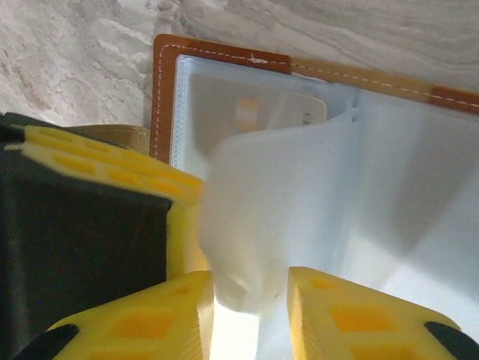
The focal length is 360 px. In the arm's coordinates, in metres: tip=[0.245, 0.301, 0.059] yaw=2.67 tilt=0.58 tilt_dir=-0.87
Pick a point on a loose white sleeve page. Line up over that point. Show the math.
Loose white sleeve page: at (273, 205)
Spot straight below the gripper: (261, 275)
Error right in the picture ≈ 0.001 m
Error up in the picture ≈ 0.018 m
Picture right, in the arm's axes = (cos(yaw), sin(yaw)) = (cos(2.67), sin(2.67)) = (-0.891, 0.454)
Picture up, in the arm's axes = (-sin(yaw), cos(yaw)) = (-0.454, -0.891)
Move = error right * picture right + error up * picture up = 0.001 * (-0.891, 0.454) + 0.018 * (-0.454, -0.891) = (-0.009, -0.016) m
Target = tip + move = (0.245, 0.301) + (-0.009, -0.016) = (0.236, 0.285) m
Distance to move = sqrt((-0.009)^2 + (-0.016)^2) = 0.018 m
Lined up before the move (within 0.02 m)? 0.018 < 0.02, so yes
